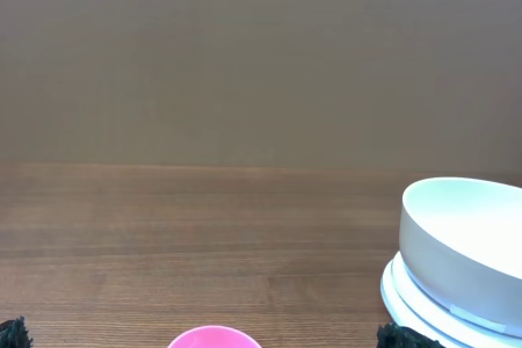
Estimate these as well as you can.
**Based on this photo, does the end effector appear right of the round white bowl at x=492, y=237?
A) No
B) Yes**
A

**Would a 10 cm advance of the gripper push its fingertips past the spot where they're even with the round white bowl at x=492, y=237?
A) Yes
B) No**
B

